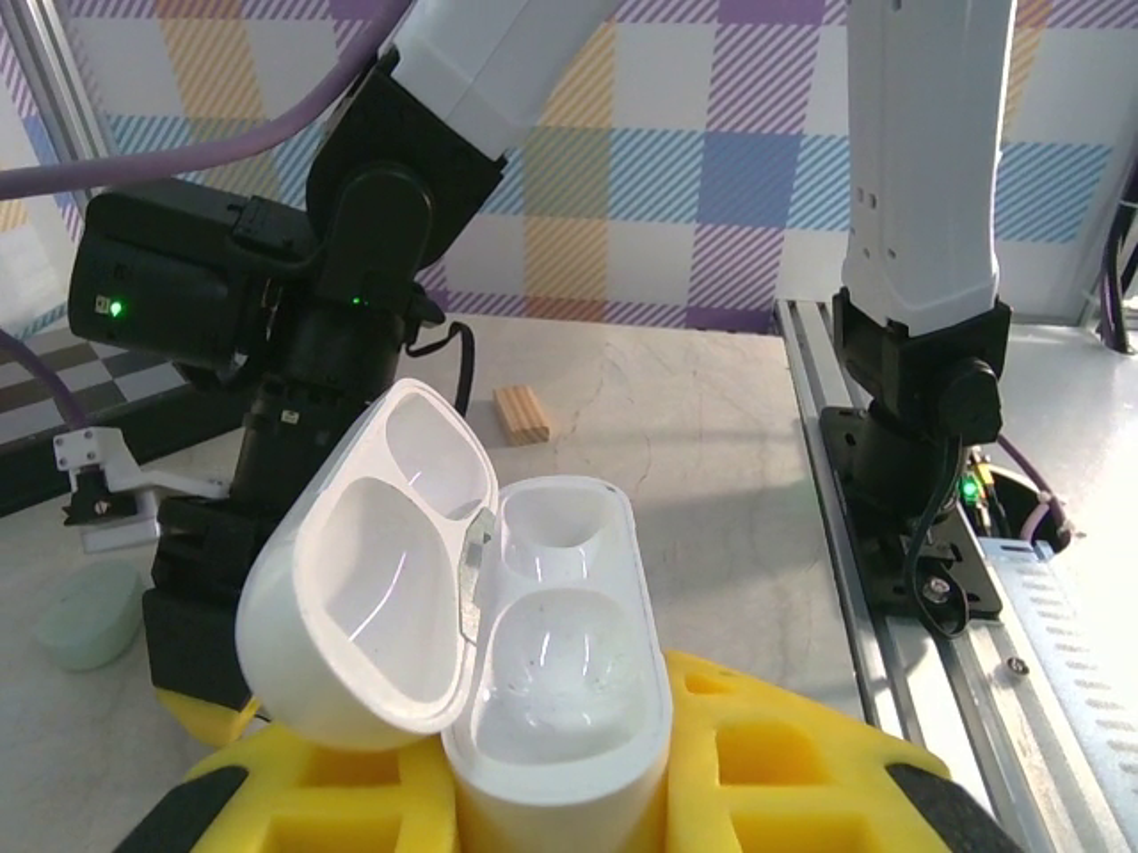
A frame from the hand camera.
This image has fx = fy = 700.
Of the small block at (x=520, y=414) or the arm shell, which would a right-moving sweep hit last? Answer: the arm shell
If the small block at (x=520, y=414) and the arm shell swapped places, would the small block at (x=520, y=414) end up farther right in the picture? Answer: yes
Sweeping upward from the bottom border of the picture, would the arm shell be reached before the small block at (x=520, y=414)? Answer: no
